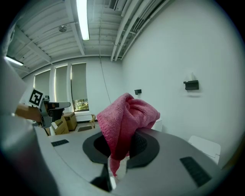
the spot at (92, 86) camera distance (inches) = 82.0
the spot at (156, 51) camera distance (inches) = 31.3
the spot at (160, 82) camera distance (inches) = 34.4
